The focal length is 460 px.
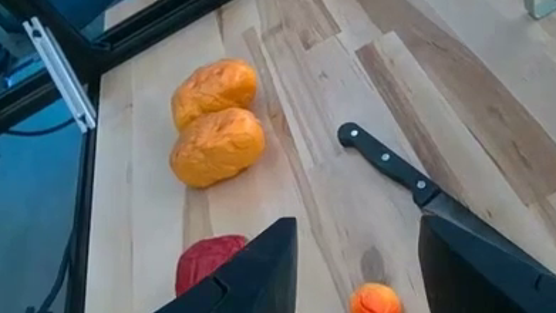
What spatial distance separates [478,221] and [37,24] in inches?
22.21

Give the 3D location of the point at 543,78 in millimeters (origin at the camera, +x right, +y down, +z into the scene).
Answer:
(206, -60, 337)

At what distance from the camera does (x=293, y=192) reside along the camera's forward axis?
38.7 centimetres

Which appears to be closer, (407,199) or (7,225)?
(407,199)

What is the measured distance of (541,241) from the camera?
0.272m

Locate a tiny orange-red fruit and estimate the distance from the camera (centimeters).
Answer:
(376, 312), 27.5 centimeters

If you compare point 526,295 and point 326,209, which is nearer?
point 526,295

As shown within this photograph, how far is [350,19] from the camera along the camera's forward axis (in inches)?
19.34

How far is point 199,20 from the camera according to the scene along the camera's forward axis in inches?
25.07

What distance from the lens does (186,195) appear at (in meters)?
0.445

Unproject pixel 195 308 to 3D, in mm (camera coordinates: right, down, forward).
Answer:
(-11, 21, 65)

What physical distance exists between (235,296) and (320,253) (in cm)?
28.0

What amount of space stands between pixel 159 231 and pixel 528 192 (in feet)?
1.019

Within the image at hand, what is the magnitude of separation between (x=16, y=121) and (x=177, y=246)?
42.4 cm

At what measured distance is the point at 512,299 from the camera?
0.063 meters

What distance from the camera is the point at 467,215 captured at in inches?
11.81

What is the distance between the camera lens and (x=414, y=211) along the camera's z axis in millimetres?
325
